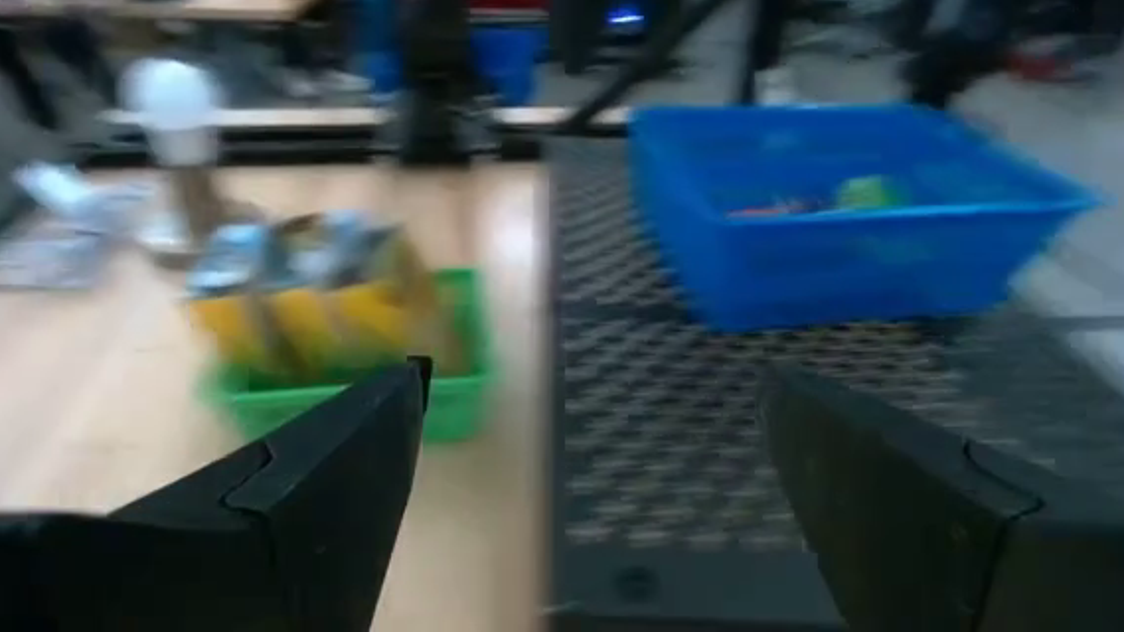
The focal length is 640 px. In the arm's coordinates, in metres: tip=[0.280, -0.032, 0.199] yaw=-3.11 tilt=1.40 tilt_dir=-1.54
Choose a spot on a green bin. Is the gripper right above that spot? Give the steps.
Green bin: at (263, 407)
Going straight down, the gripper lands: below the picture
Error right in the picture ≈ -0.152 m
Error up in the picture ≈ 0.167 m
Picture right, in the arm's axes = (cos(yaw), sin(yaw)) = (cos(-3.11), sin(-3.11)) = (-1.000, -0.032)
Picture up, in the arm's axes = (-sin(yaw), cos(yaw)) = (0.032, -1.000)
Move = error right × picture right + error up × picture up = -0.152 × (-1.000, -0.032) + 0.167 × (0.032, -1.000) = (0.157, -0.162) m
Goal = tip + move = (0.280, -0.032) + (0.157, -0.162) = (0.437, -0.194) m
Length of the move = √(0.157² + (-0.162)²) = 0.226 m
Lined up (within 0.02 m)? 0.226 ≥ 0.02, so no
